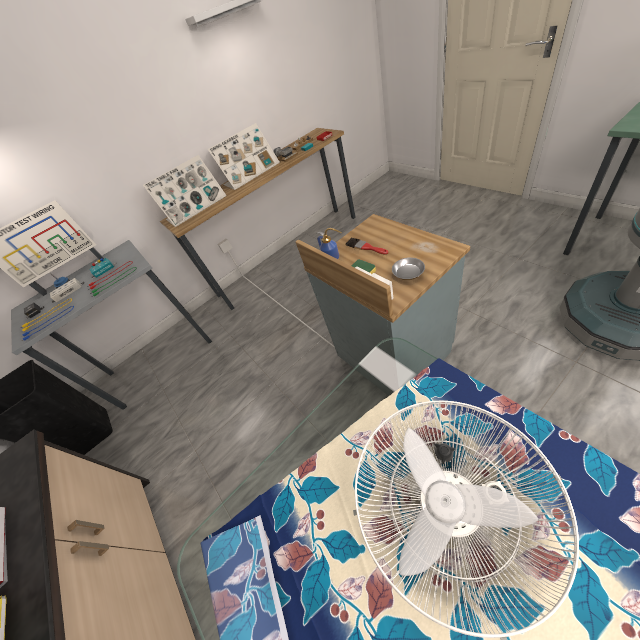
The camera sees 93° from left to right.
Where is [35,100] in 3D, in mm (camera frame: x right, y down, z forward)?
(-1464, -1130, 1561)

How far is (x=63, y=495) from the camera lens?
115.6 centimetres

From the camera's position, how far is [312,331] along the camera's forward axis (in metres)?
2.183

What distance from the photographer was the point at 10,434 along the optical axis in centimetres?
163.0

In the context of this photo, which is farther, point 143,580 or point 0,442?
point 0,442

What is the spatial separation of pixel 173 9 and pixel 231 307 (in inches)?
73.03

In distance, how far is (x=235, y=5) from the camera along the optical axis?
5.889 ft

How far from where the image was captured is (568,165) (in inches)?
85.99

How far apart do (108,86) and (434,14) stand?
2.277m

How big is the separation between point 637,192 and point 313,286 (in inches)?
89.84

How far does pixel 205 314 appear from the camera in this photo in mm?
2611

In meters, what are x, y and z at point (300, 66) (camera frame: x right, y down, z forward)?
(-0.149, -1.934, 2.315)

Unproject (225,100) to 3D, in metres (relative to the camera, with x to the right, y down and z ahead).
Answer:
(-0.655, -1.521, 2.102)

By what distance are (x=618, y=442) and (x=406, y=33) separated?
309.7 cm

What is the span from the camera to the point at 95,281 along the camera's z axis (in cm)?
181.3

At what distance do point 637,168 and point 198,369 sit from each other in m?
3.210

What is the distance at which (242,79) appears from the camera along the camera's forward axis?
6.919ft

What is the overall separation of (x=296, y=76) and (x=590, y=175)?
225.6cm

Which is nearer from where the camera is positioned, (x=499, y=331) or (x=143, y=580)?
(x=143, y=580)

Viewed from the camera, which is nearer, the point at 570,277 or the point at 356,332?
the point at 356,332

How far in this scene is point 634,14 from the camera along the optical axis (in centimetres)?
157.3

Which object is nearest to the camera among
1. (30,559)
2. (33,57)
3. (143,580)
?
(30,559)

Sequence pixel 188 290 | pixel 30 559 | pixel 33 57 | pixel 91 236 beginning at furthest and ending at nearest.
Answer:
pixel 188 290, pixel 91 236, pixel 33 57, pixel 30 559
